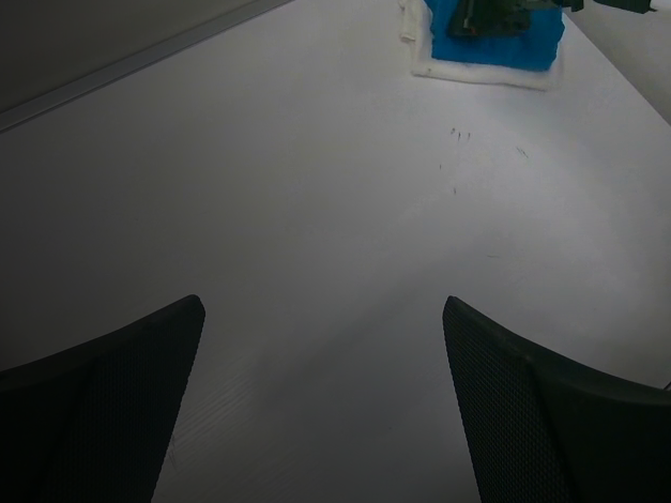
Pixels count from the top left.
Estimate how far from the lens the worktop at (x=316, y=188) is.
51.7 centimeters.
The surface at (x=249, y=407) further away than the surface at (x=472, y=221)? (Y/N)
N.
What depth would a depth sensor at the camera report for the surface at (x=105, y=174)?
49.0 centimeters.
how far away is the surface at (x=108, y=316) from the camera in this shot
44.6 centimeters.
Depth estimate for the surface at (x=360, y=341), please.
46.9 centimeters.
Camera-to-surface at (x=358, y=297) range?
48.4 centimeters.
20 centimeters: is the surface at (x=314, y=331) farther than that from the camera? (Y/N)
Y.
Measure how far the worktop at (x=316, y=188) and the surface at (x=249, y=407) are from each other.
26.2 centimeters.
